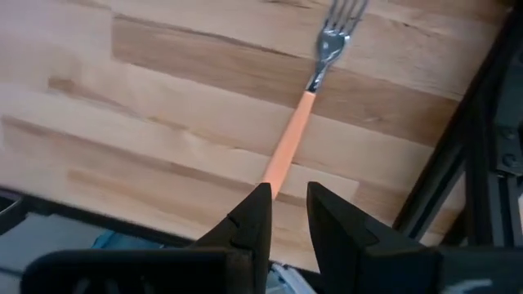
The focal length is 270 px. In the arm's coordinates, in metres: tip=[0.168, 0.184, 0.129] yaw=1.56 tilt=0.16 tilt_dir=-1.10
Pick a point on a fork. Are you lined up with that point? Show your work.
Fork: at (344, 11)
Going straight down, the gripper lands at: (302, 101)
Error right in the image ~ 0.029 m
Error up in the image ~ 0.072 m
Image right, in the arm's axes = (cos(yaw), sin(yaw)) = (cos(1.56), sin(1.56)) = (0.011, 1.000)
Image up, in the arm's axes = (-sin(yaw), cos(yaw)) = (-1.000, 0.011)
Move = error right * image right + error up * image up = 0.029 * (0.011, 1.000) + 0.072 * (-1.000, 0.011) = (-0.072, 0.030) m
New position = tip + move = (0.168, 0.184) + (-0.072, 0.030) = (0.096, 0.214) m
Distance to move = sqrt((-0.072)**2 + 0.030**2) = 0.078 m
Lined up (within 0.02 m)? 0.078 >= 0.02, so no
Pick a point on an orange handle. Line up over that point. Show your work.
Orange handle: at (280, 162)
Going straight down, the gripper lands at: (302, 101)
Error right in the image ~ -0.017 m
Error up in the image ~ -0.062 m
Image right, in the arm's axes = (cos(yaw), sin(yaw)) = (cos(1.56), sin(1.56)) = (0.011, 1.000)
Image up, in the arm's axes = (-sin(yaw), cos(yaw)) = (-1.000, 0.011)
Move = error right * image right + error up * image up = -0.017 * (0.011, 1.000) + (-0.062) * (-1.000, 0.011) = (0.062, -0.018) m
New position = tip + move = (0.168, 0.184) + (0.062, -0.018) = (0.230, 0.166) m
Distance to move = sqrt(0.062**2 + (-0.018)**2) = 0.065 m
Already lined up (within 0.02 m)? 0.065 >= 0.02, so no
